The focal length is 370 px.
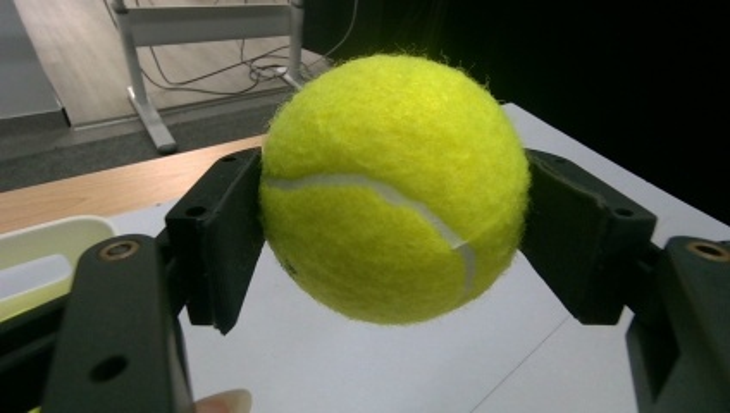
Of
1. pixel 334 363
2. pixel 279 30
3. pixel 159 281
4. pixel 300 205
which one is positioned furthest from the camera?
pixel 279 30

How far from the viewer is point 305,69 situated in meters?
2.262

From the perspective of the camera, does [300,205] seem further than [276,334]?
No

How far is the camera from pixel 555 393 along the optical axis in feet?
0.914

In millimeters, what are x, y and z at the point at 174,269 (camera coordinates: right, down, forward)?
(-38, 13, 76)

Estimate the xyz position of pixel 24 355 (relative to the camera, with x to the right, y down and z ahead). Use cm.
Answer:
(-5.8, 2.6, 6.4)

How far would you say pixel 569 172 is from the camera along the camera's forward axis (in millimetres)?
92

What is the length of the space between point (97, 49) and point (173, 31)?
0.867 m

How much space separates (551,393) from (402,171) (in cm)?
28.3

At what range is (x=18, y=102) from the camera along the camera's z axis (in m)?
1.382

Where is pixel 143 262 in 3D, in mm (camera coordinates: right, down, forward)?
(-41, 11, 69)

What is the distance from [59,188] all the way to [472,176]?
1.475 ft

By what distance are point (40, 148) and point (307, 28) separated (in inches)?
54.50

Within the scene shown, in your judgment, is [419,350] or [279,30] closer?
[419,350]

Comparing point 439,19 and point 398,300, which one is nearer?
point 398,300

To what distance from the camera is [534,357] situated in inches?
11.76

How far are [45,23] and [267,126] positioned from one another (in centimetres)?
160.7

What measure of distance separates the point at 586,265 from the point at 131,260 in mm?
94

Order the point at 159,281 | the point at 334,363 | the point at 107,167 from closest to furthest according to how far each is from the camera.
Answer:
1. the point at 159,281
2. the point at 334,363
3. the point at 107,167

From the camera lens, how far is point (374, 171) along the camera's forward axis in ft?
0.256

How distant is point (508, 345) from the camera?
0.992 feet

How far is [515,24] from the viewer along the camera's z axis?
134.3 centimetres

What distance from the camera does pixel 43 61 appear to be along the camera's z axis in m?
1.837
